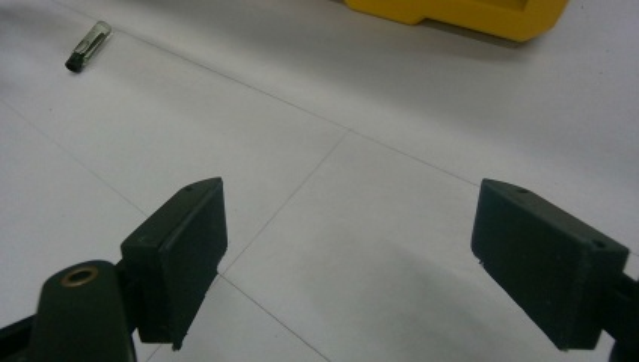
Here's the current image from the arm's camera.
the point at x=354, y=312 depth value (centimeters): 12
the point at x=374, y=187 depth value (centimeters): 15
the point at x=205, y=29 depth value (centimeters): 24
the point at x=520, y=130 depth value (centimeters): 16
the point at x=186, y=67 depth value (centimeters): 22
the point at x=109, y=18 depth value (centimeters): 27
